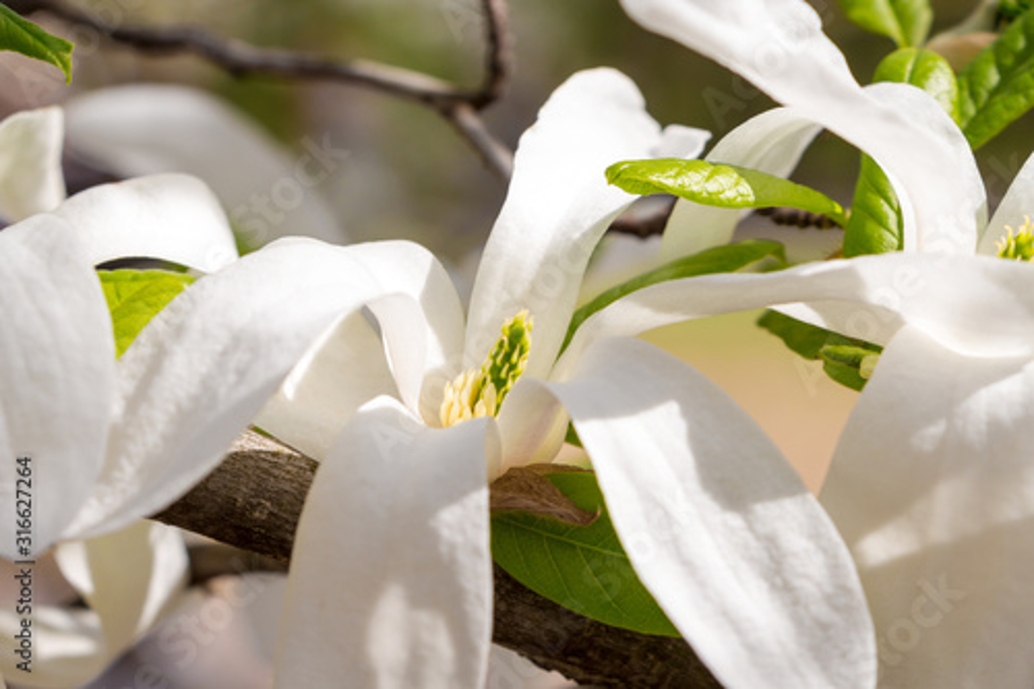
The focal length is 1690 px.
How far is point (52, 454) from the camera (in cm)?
22.4
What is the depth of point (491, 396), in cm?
26.8
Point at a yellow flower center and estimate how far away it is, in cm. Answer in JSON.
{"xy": [491, 375], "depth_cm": 26.8}
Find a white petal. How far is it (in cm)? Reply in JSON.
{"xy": [218, 369], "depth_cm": 22.9}
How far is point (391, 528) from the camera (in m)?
0.228
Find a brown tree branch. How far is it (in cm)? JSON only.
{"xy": [518, 611], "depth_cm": 26.8}
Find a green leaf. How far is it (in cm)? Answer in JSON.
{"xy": [718, 185], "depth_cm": 26.3}
